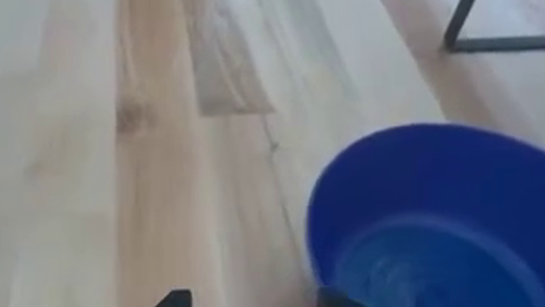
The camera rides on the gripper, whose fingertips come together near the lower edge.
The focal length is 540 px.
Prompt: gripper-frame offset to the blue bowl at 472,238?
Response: Right 0.102 m / down 0.033 m / forward 0.113 m

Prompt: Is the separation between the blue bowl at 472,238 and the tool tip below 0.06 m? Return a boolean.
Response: False

